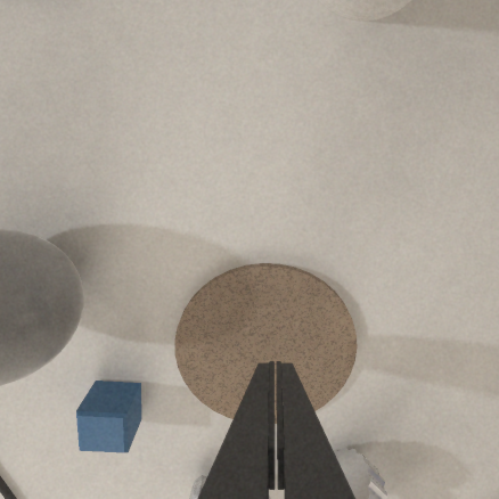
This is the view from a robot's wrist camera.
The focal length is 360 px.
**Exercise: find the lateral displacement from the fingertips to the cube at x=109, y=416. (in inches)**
Left 2.8 inches.

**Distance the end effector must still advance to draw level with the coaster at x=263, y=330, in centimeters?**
2.5 centimeters.

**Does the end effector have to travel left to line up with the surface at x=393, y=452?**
No.

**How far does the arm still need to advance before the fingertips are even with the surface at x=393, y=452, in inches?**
1.1 inches.

